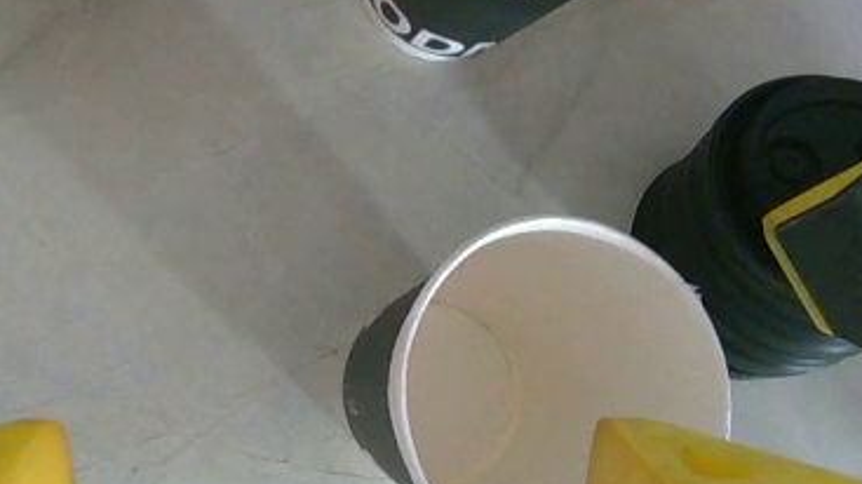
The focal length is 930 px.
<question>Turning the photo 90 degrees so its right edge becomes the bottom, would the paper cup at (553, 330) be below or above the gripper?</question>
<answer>below</answer>
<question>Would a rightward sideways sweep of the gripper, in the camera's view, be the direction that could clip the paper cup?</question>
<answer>yes</answer>
